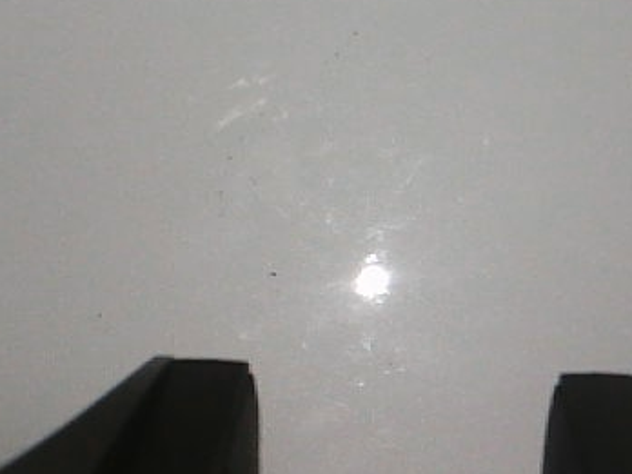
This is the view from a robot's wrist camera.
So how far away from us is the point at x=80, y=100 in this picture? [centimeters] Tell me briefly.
The z-distance from the camera to the point at x=80, y=100 is 46.1 cm.

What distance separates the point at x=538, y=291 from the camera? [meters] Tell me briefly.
The point at x=538, y=291 sits 0.362 m from the camera.

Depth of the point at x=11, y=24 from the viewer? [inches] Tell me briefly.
Seen from the camera, the point at x=11, y=24 lies at a depth of 19.7 in.

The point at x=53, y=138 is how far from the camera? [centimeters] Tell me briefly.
In this image, the depth of the point at x=53, y=138 is roughly 44.8 cm.

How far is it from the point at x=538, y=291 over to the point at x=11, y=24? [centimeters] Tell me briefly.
The point at x=538, y=291 and the point at x=11, y=24 are 32.0 cm apart.

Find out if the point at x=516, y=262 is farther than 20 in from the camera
No

